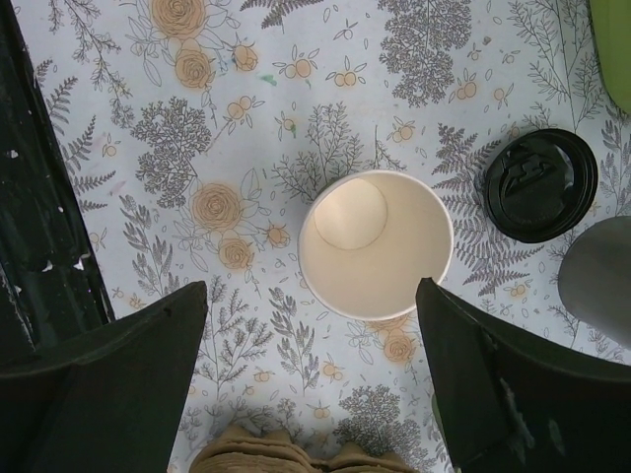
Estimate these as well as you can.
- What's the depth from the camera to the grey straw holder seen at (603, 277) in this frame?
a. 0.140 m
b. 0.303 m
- b
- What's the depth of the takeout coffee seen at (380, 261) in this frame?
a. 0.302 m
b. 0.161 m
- a
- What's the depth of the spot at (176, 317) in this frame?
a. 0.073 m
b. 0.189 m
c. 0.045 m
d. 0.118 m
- d
